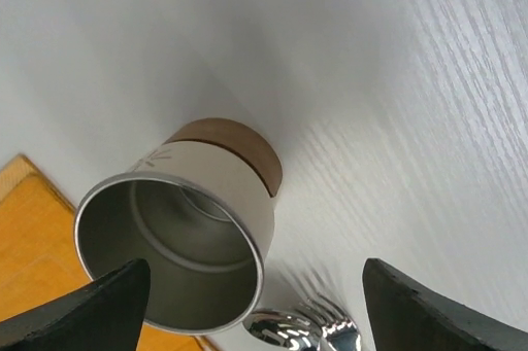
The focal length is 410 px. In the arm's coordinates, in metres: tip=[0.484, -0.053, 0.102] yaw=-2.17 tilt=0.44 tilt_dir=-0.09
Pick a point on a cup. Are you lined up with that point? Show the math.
Cup: pixel (190, 210)
Going straight down, the gripper lands at: (257, 257)
Error right in the picture ~ -0.056 m
Error up in the picture ~ -0.024 m (measured parallel to the ground, though from here the point appears above the landing spot)
Picture right, in the arm's axes = (cos(yaw), sin(yaw)) = (cos(-2.17), sin(-2.17)) = (-0.564, -0.826)
Picture up, in the arm's axes = (-sin(yaw), cos(yaw)) = (0.826, -0.564)
Move = error right * picture right + error up * picture up = -0.056 * (-0.564, -0.826) + (-0.024) * (0.826, -0.564) = (0.012, 0.060) m
New position = tip + move = (0.484, -0.053) + (0.012, 0.060) = (0.496, 0.007) m
Distance to move = sqrt(0.012**2 + 0.060**2) = 0.061 m
Lined up (within 0.02 m)? 0.061 >= 0.02, so no
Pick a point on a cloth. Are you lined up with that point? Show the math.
Cloth: pixel (9, 246)
Going straight down, the gripper lands at: (257, 257)
Error right in the picture ~ -0.202 m
Error up in the picture ~ -0.075 m (measured parallel to the ground, though from here the point appears above the landing spot)
Picture right, in the arm's axes = (cos(yaw), sin(yaw)) = (cos(-2.17), sin(-2.17)) = (-0.564, -0.826)
Picture up, in the arm's axes = (-sin(yaw), cos(yaw)) = (0.826, -0.564)
Move = error right * picture right + error up * picture up = -0.202 * (-0.564, -0.826) + (-0.075) * (0.826, -0.564) = (0.052, 0.209) m
New position = tip + move = (0.484, -0.053) + (0.052, 0.209) = (0.536, 0.156) m
Distance to move = sqrt(0.052**2 + 0.209**2) = 0.215 m
Lined up (within 0.02 m)? 0.215 >= 0.02, so no
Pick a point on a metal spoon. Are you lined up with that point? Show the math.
Metal spoon: pixel (287, 329)
Going straight down, the gripper lands at: (257, 257)
Error right in the picture ~ 0.004 m
Error up in the picture ~ -0.096 m
Picture right, in the arm's axes = (cos(yaw), sin(yaw)) = (cos(-2.17), sin(-2.17)) = (-0.564, -0.826)
Picture up, in the arm's axes = (-sin(yaw), cos(yaw)) = (0.826, -0.564)
Move = error right * picture right + error up * picture up = 0.004 * (-0.564, -0.826) + (-0.096) * (0.826, -0.564) = (-0.082, 0.051) m
New position = tip + move = (0.484, -0.053) + (-0.082, 0.051) = (0.402, -0.002) m
Distance to move = sqrt((-0.082)**2 + 0.051**2) = 0.097 m
Lined up (within 0.02 m)? 0.097 >= 0.02, so no
